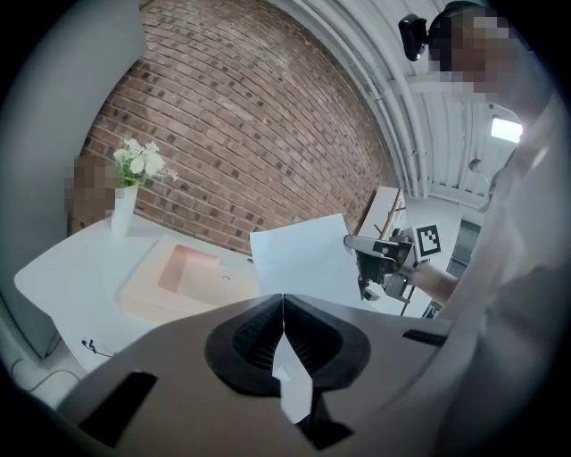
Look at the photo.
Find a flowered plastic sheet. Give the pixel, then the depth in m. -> not in the image
